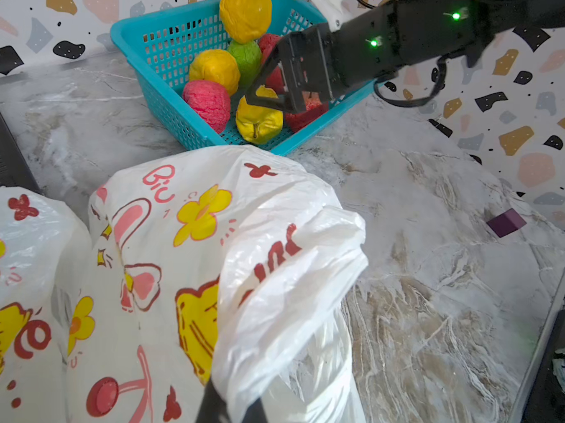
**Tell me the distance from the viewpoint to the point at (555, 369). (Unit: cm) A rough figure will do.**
41 cm

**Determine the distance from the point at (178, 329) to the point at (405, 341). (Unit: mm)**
311 mm

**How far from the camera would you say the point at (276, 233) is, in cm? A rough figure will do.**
12 cm

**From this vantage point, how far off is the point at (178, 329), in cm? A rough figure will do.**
14 cm

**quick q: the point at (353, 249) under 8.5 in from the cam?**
yes

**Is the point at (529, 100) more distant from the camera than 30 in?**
no

